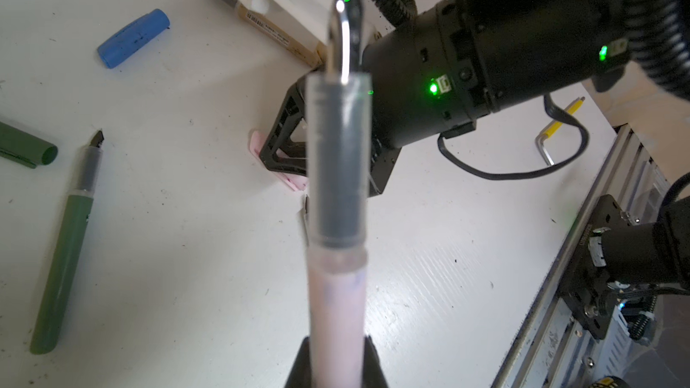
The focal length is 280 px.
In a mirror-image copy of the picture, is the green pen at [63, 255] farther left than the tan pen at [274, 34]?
no
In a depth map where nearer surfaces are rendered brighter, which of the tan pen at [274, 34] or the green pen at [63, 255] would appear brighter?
the green pen
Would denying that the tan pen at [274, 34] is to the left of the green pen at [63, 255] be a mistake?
no
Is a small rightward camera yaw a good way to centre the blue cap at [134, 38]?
no
